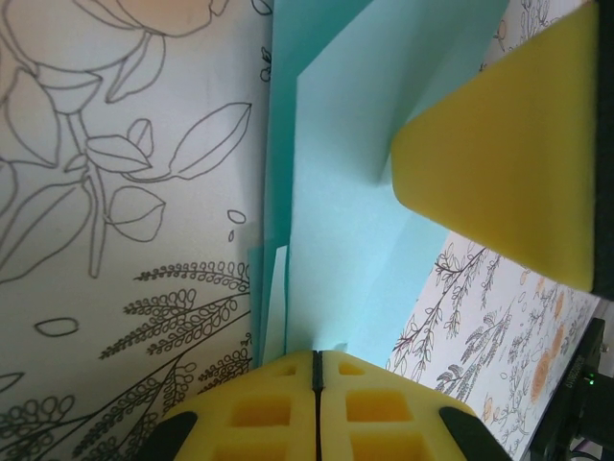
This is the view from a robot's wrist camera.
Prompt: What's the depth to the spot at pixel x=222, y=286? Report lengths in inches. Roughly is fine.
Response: 3 inches

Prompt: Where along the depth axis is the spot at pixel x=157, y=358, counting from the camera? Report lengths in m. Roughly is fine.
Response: 0.07 metres

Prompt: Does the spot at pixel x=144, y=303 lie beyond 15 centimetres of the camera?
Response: No

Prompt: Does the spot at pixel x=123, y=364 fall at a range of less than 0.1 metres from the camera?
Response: Yes

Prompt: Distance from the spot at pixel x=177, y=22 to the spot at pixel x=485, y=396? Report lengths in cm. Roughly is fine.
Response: 22 centimetres

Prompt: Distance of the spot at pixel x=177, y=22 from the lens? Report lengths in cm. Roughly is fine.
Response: 6 centimetres

